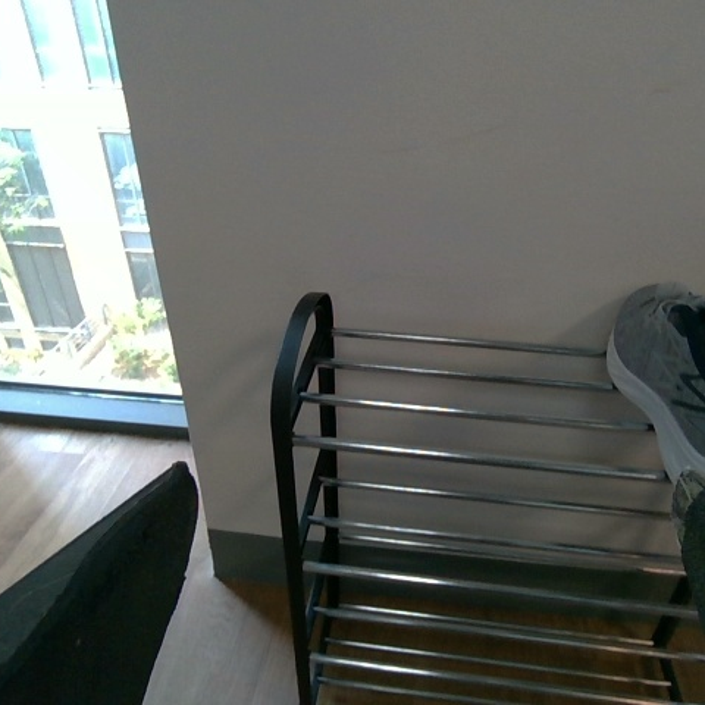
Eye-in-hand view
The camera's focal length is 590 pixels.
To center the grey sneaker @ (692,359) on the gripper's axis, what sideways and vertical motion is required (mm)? right by 192; down by 115
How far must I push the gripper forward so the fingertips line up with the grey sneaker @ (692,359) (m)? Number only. 0.244
